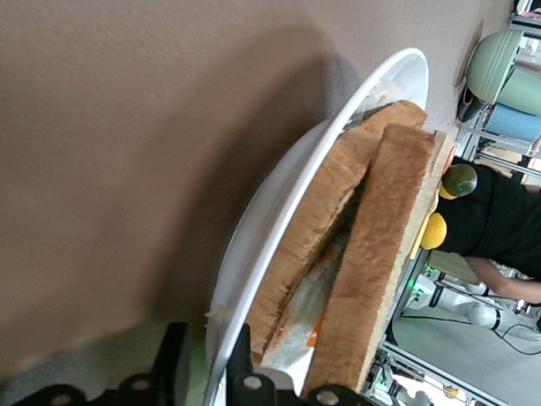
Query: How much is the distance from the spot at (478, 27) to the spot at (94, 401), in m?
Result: roughly 0.719 m
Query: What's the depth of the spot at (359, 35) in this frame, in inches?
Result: roughly 8.8 in
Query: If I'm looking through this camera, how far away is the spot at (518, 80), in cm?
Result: roughly 98.6 cm
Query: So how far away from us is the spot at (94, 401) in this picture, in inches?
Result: roughly 4.6 in
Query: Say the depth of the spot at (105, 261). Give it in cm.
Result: roughly 11.6 cm
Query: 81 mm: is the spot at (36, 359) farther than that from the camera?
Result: yes
